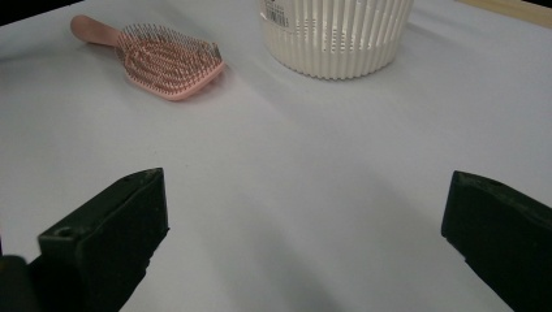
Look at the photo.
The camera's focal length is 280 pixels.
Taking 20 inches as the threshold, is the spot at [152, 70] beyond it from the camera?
no
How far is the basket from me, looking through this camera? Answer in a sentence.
The basket sits about 9.3 inches away.
